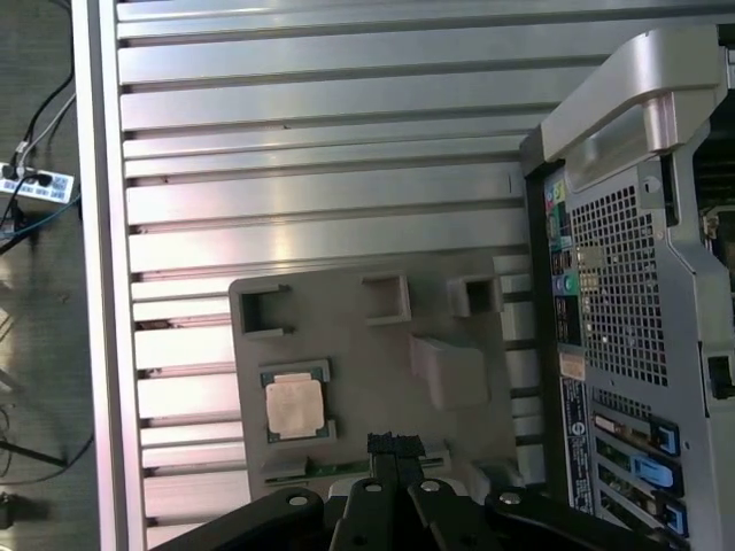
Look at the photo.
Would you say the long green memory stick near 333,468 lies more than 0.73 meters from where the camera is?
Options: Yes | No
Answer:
No
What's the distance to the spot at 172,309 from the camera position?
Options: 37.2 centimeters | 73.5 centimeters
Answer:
37.2 centimeters
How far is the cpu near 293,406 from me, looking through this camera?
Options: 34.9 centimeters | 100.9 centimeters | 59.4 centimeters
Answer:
34.9 centimeters
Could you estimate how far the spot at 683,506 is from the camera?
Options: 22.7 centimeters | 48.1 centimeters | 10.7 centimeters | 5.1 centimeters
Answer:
22.7 centimeters
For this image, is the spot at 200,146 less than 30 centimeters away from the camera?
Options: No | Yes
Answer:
No
